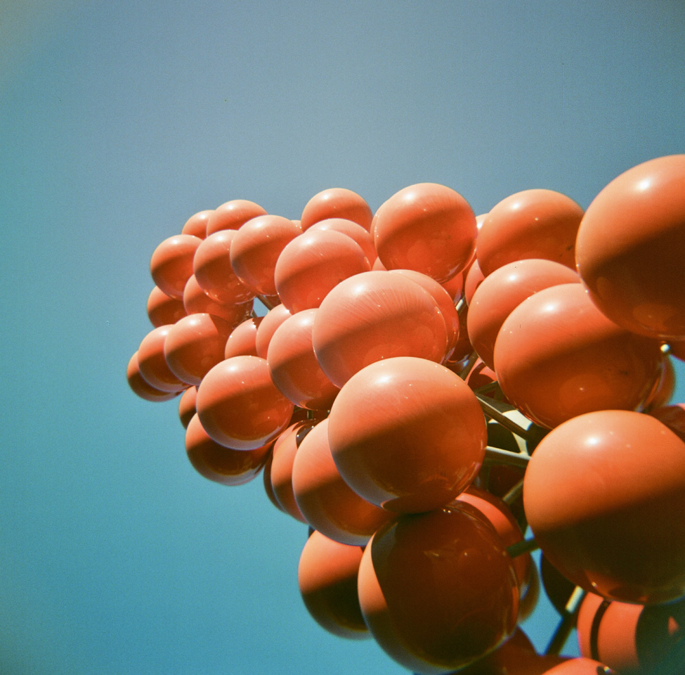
Report the depth value at the glossy sphere at x=571, y=358. I need it in meters.
Answer:
about 1.50 m
What is the depth value of the spot at x=619, y=220? I need it in meters.
Answer:
about 1.33 m
What's the spatial distance between the plastic ball at x=407, y=434 and the glossy sphere at x=571, y=358? I need it in meters.
Answer:
about 0.45 m
Checking: how far is the plastic ball at x=407, y=434 from my camera right now? I need it in meters.
Answer:
about 1.43 m
